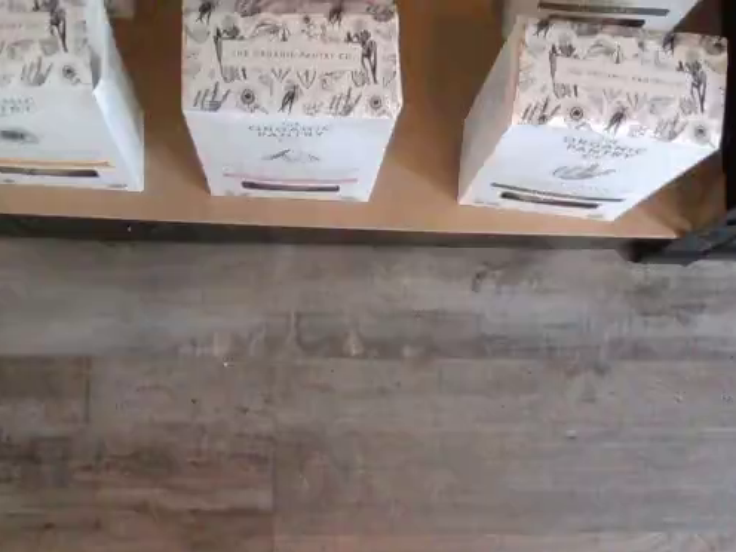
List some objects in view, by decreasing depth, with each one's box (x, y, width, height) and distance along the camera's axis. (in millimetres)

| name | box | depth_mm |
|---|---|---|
| white patterned box | [459, 18, 268, 202] | 503 |
| white patterned box | [183, 0, 219, 202] | 498 |

